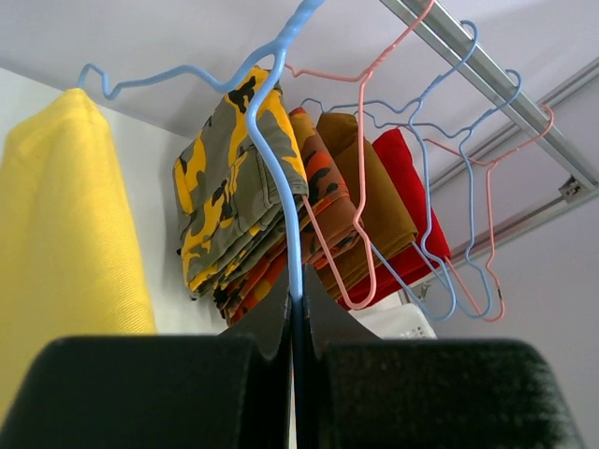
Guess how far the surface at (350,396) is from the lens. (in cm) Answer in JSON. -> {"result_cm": 3.2}
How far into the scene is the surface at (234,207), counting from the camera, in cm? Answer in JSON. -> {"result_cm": 44.6}
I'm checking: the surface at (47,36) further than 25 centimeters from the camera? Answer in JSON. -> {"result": true}
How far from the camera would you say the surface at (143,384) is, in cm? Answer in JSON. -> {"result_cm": 3.2}
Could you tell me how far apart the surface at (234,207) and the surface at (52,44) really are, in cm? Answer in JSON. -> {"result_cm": 44.6}
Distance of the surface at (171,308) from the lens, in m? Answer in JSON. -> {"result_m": 0.556}
